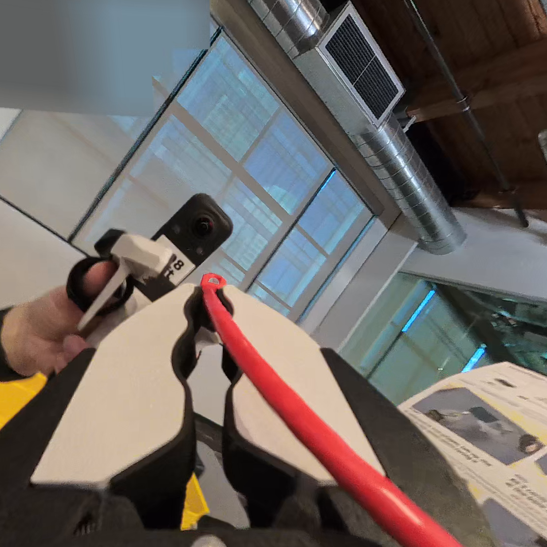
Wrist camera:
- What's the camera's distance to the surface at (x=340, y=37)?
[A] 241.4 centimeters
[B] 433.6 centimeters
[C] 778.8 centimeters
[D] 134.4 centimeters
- A
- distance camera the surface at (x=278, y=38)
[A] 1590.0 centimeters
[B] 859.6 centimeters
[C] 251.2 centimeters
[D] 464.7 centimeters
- C
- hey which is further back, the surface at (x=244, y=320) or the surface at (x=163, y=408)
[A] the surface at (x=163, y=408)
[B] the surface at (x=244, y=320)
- B
